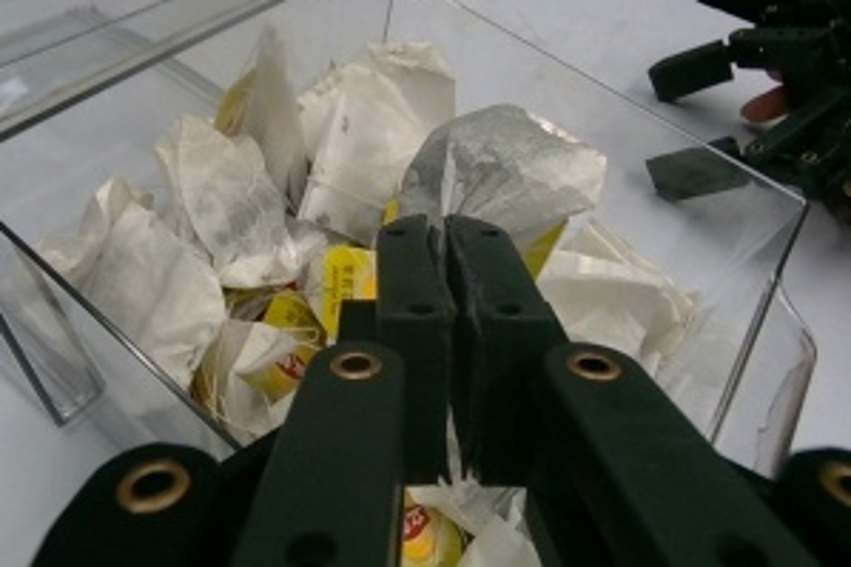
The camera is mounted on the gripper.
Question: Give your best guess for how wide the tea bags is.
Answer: about 3.0 centimetres

